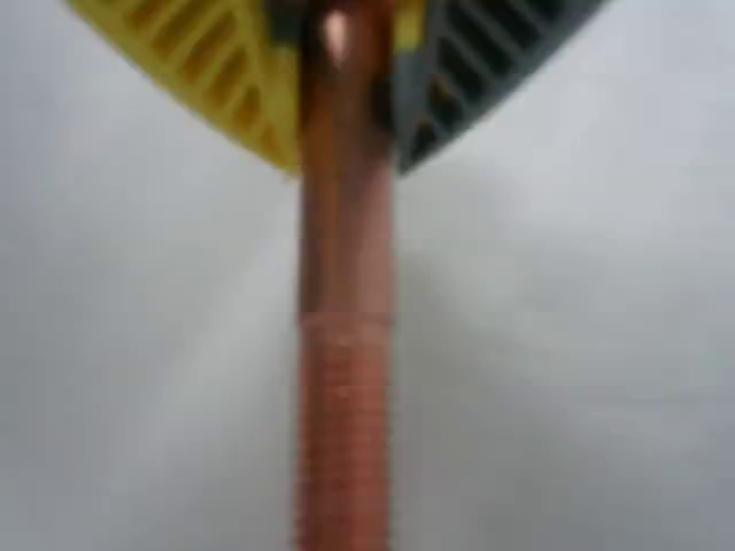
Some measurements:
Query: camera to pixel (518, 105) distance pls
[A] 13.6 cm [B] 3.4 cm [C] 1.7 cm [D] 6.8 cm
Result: A
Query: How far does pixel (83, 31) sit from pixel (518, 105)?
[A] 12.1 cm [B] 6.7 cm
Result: A
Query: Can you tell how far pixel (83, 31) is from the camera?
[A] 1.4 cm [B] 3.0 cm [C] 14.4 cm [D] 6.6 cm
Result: C
